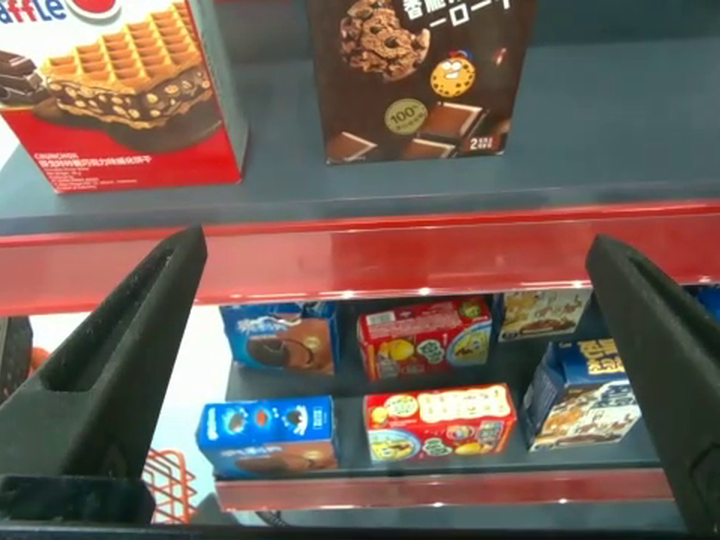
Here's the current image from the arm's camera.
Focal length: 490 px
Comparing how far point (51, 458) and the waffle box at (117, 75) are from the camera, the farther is the waffle box at (117, 75).
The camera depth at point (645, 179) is 8.9in.
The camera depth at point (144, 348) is 3.7in.
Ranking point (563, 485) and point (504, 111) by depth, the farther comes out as point (563, 485).
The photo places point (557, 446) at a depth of 21.1in.
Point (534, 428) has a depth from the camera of 20.6in.
